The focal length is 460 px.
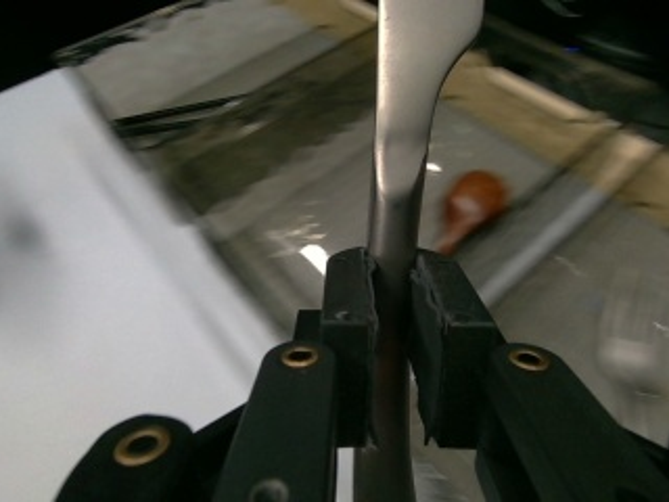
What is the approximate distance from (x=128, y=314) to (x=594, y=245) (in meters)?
0.310

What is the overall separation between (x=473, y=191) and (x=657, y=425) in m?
0.171

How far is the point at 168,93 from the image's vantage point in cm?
42.9

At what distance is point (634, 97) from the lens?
0.927 feet

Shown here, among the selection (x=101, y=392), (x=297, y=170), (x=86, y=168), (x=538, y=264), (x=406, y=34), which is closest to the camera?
(x=406, y=34)

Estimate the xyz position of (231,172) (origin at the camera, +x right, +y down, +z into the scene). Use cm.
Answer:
(-8.2, -6.2, 36.2)

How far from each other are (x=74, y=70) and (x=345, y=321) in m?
0.386

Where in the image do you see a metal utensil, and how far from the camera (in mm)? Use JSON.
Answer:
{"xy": [412, 126], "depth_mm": 87}

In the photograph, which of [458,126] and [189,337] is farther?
[458,126]

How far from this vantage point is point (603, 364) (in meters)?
0.249

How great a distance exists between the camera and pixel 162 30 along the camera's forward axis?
1.283 ft

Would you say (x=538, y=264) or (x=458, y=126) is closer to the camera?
(x=538, y=264)

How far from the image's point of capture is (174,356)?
0.915ft

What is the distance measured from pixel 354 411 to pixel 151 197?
1.085 ft

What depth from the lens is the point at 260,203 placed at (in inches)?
13.53

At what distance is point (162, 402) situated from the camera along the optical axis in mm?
263

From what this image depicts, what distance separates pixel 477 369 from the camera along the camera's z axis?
7.1 centimetres

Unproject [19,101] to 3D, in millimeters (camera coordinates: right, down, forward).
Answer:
(-317, -151, 460)
